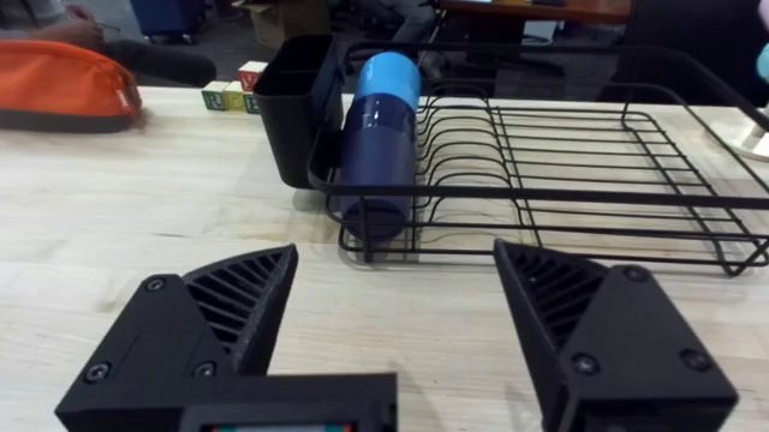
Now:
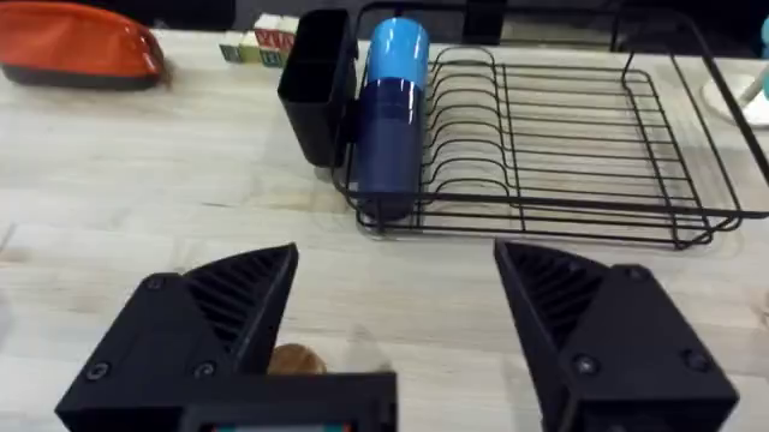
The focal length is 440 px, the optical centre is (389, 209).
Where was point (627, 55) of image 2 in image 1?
[623, 104]
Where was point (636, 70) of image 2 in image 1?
[635, 111]
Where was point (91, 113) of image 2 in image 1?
[50, 152]
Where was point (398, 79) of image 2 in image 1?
[387, 95]
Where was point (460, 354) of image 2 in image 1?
[476, 404]
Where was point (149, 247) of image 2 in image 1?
[79, 281]
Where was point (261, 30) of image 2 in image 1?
[246, 74]
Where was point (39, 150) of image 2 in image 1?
out of view
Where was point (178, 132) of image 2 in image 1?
[142, 168]
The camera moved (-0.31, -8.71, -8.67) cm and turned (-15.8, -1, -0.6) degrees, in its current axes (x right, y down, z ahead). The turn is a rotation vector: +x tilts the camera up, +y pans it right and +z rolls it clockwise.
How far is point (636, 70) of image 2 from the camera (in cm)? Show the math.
Same point in image 1: (635, 111)
Lens distortion: small
With the camera's turn undone = (635, 111) rotated by (15.8, 1, 0.6) degrees = (675, -27)
Disparity in y = -27 − 70 = -97 px
Pixels from centre = -27 − 209 = -236 px
Depth = (focal length × move down − pixels from centre × move ahead) ÷ disparity = (440 × (-8.71) − (-236) × (-8.67)) ÷ (-97) = (-3832.4 − 2046.12) ÷ (-97) = -5878.52 ÷ (-97) = 60.6 cm
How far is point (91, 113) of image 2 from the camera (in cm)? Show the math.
Same point in image 1: (50, 152)
Lens distortion: small
With the camera's turn undone = (50, 152) rotated by (15.8, 1, 0.6) degrees = (37, 18)
Disparity in y = 18 − 113 = -95 px
Pixels from centre = 18 − 209 = -191 px
Depth = (focal length × move down − pixels from centre × move ahead) ÷ disparity = (440 × (-8.71) − (-191) × (-8.67)) ÷ (-95) = (-3832.4 − 1655.97) ÷ (-95) = -5488.37 ÷ (-95) = 57.8 cm
